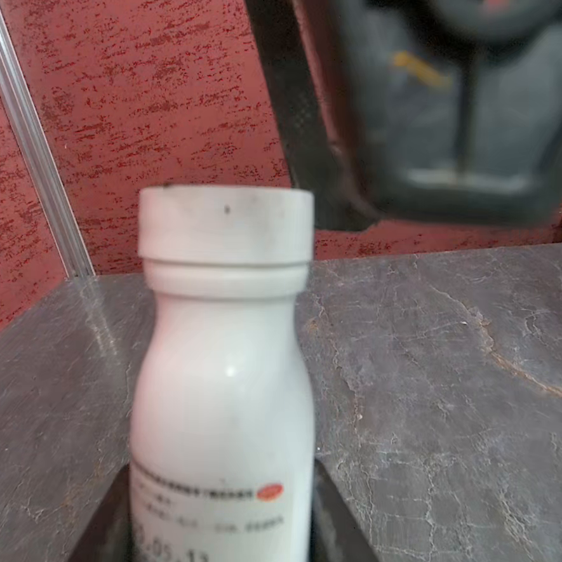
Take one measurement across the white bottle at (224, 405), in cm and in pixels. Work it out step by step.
Real span ≈ 3.2 cm
Opposite edges: (132, 404), (314, 406)
Span in pixels = √((314 - 132)² + (406 - 404)²) = 182 px
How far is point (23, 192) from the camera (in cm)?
70.3
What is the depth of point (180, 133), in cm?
63.7
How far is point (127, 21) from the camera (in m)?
0.599
